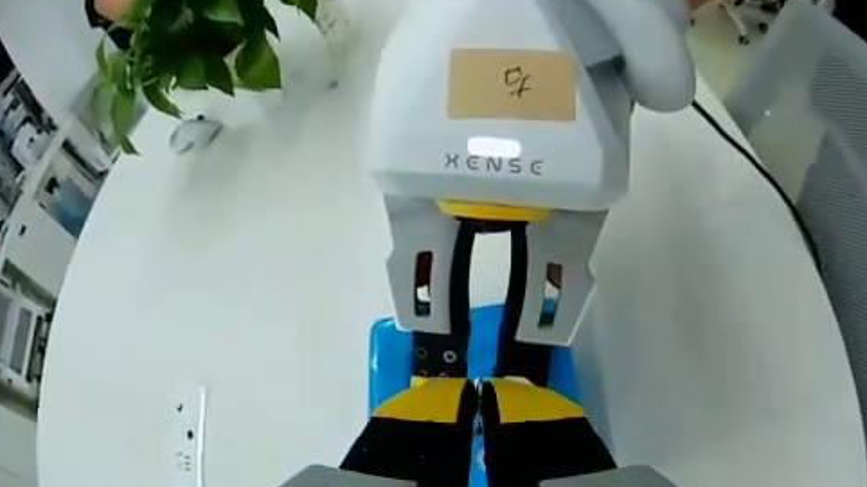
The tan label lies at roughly 7 cm from the camera.
